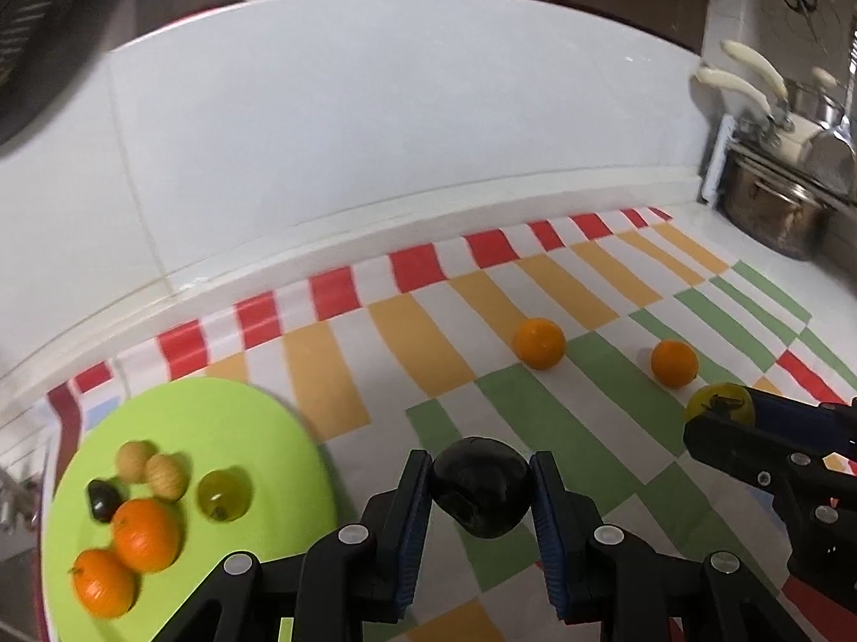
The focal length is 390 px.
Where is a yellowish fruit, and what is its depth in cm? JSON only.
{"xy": [167, 480], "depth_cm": 15.6}
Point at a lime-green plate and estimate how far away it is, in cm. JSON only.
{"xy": [220, 423], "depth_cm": 19.5}
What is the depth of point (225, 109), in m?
0.179
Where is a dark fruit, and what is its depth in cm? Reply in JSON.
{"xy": [483, 483], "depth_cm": 10.3}
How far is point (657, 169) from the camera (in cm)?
46.4
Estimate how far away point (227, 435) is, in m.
0.191
